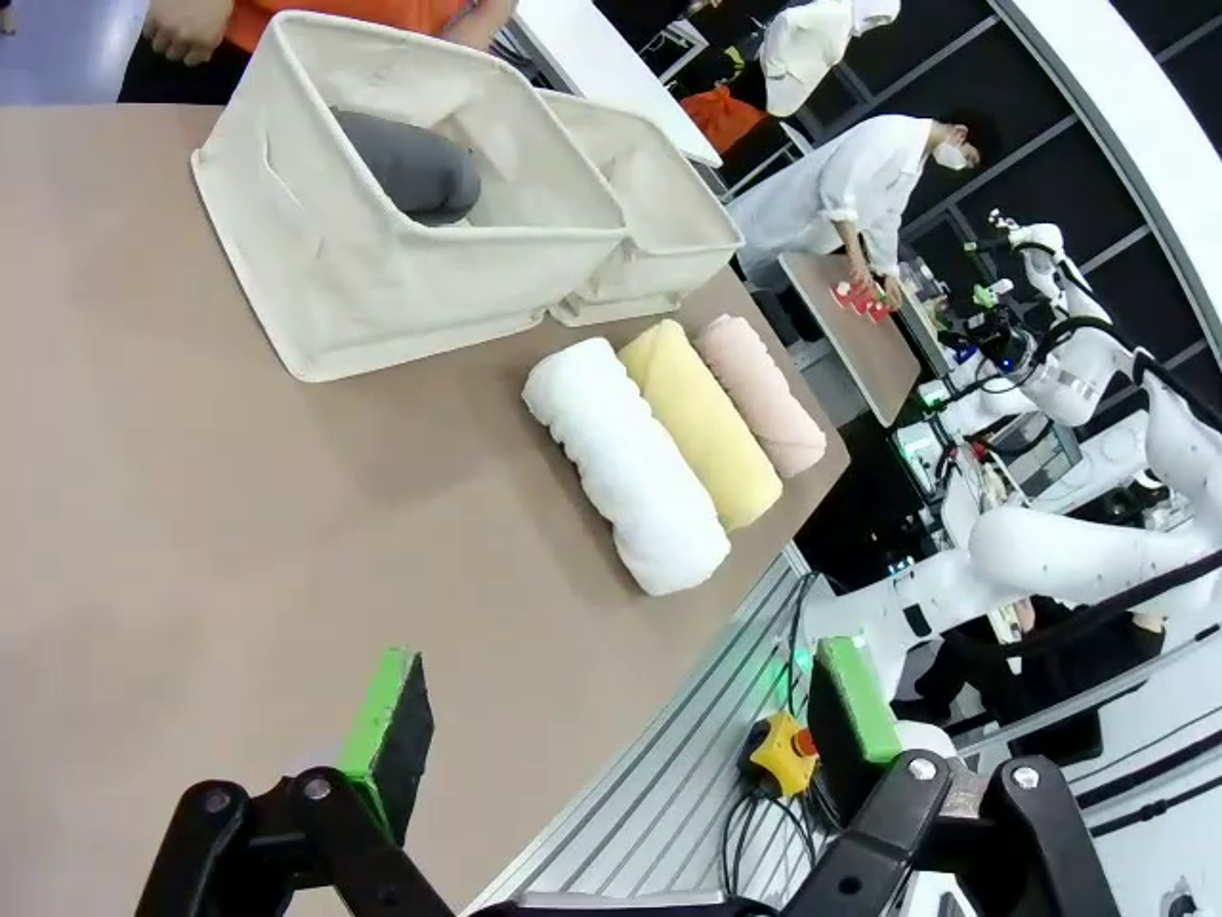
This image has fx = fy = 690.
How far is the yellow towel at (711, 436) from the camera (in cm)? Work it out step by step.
Real span ≈ 20.7 cm
Edge pixels: (645, 331), (760, 514)
Span in pixels = √((760 − 645)² + (514 − 331)²) = 216 px
Depth = focal length × real span / span in pixels = 690 × 20.7 / 216 = 66.1 cm
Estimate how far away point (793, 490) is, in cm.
86.9
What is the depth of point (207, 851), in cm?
7.5
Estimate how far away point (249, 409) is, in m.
0.37
